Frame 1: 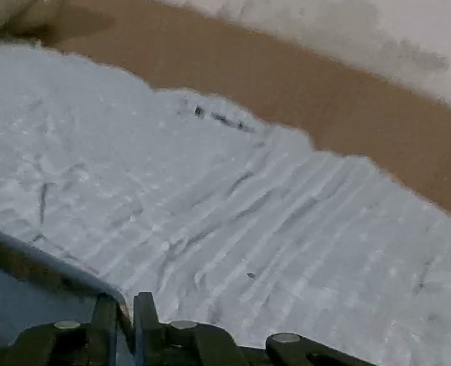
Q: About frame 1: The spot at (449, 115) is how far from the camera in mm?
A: From where the picture was taken, the spot at (449, 115) is about 1032 mm away.
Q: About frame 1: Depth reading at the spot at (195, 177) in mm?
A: The spot at (195, 177) is at a depth of 433 mm.
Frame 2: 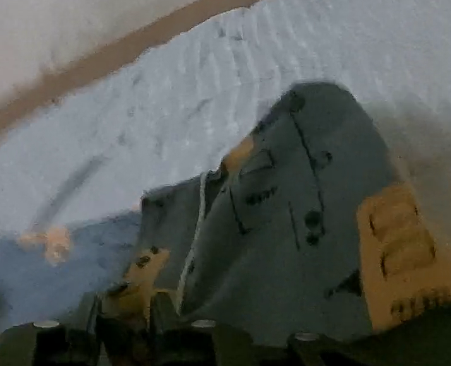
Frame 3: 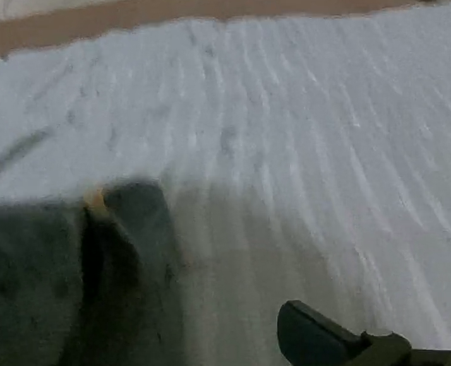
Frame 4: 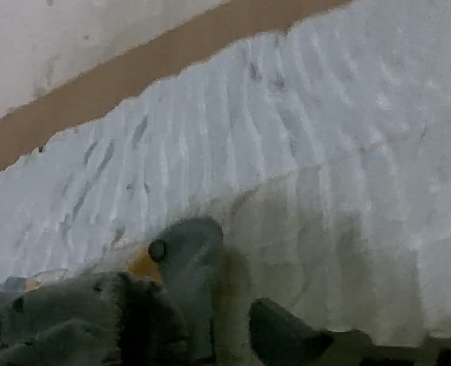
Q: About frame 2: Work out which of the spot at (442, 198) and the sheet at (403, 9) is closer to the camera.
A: For the spot at (442, 198) versus the sheet at (403, 9), closer to the camera is the spot at (442, 198).
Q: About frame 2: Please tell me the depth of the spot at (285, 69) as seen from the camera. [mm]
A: The spot at (285, 69) is at a depth of 393 mm.
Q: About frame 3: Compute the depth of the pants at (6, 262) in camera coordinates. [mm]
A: The pants at (6, 262) appears at a camera distance of 179 mm.
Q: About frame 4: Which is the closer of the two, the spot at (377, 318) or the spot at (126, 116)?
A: In the depth comparison of the spot at (377, 318) and the spot at (126, 116), the closer one is the spot at (377, 318).
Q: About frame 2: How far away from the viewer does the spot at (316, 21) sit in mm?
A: Seen from the camera, the spot at (316, 21) lies at a depth of 454 mm.
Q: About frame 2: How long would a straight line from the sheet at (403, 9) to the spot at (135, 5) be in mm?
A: The spot at (135, 5) lies at a distance from the sheet at (403, 9) of about 1175 mm.
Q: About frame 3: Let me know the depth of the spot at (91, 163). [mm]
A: The estimated depth of the spot at (91, 163) from the camera is 330 mm.
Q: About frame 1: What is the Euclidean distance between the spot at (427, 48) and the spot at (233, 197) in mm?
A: Between the spot at (427, 48) and the spot at (233, 197), the distance is 959 mm.
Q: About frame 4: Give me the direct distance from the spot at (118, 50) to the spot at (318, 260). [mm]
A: In the real scene, the spot at (118, 50) and the spot at (318, 260) are separated by 1261 mm, point to point.
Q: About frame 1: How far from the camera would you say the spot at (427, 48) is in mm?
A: The estimated depth of the spot at (427, 48) from the camera is 1129 mm.
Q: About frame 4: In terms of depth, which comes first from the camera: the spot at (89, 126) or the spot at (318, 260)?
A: Depth-wise, of the spot at (89, 126) and the spot at (318, 260), the nearer is the spot at (318, 260).
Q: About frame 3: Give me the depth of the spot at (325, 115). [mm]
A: The distance between the lens and the spot at (325, 115) is 366 mm.
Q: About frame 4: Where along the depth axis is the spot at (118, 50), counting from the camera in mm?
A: In camera coordinates, the spot at (118, 50) has a depth of 1338 mm.
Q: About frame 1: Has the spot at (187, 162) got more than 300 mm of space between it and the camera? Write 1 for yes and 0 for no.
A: 1
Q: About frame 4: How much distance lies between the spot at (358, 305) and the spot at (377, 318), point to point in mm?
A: Taking depth into account, the spot at (358, 305) and the spot at (377, 318) are 11 mm apart.
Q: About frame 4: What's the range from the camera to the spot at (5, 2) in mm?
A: Seen from the camera, the spot at (5, 2) lies at a depth of 1251 mm.
